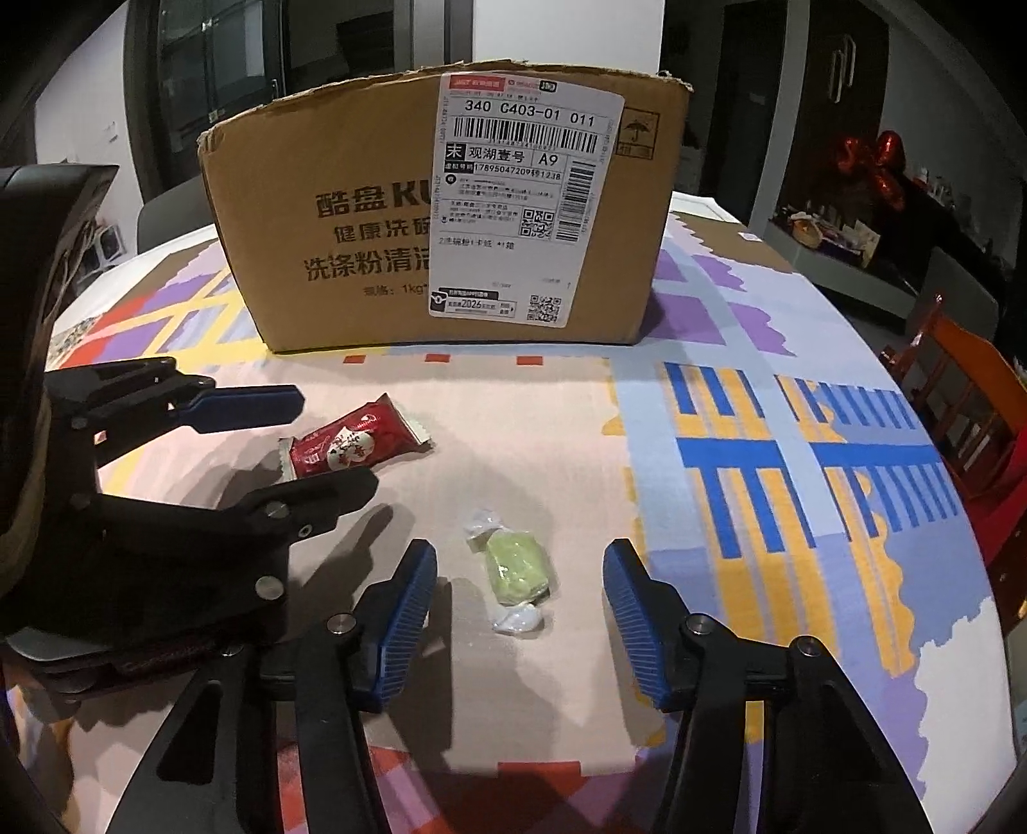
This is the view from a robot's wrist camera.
I need the width of the pale green candy @ (x=515, y=560). Give it in inches. Number only.
0.8
Could you tell me how far apart the tall cardboard box @ (x=340, y=250) and the pale green candy @ (x=515, y=560) really are, in inches? Number only.
6.5
